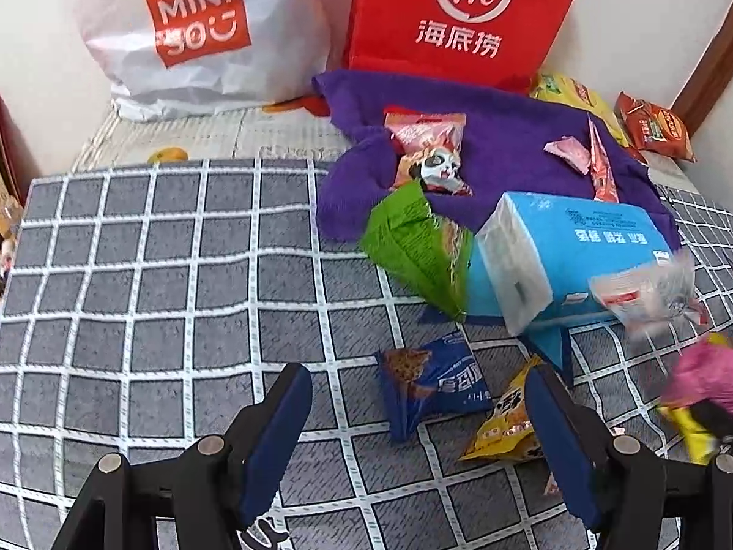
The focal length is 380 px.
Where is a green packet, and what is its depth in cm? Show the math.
Location: (419, 245)
Endpoints: (377, 204), (466, 290)
Apparent span = sqrt((466 - 377)^2 + (290 - 204)^2) = 124 px
True span: about 8.3 cm
Depth = focal length * true span / apparent span = 380 * 8.3 / 124 = 25.4 cm
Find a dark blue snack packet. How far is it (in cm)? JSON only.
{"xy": [434, 386], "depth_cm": 20.1}
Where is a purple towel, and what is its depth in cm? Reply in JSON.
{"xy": [511, 135], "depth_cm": 41.4}
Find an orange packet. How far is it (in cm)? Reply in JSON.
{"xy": [654, 129], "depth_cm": 56.0}
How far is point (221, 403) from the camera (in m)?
0.177
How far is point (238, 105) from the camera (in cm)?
33.7
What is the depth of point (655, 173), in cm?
52.1
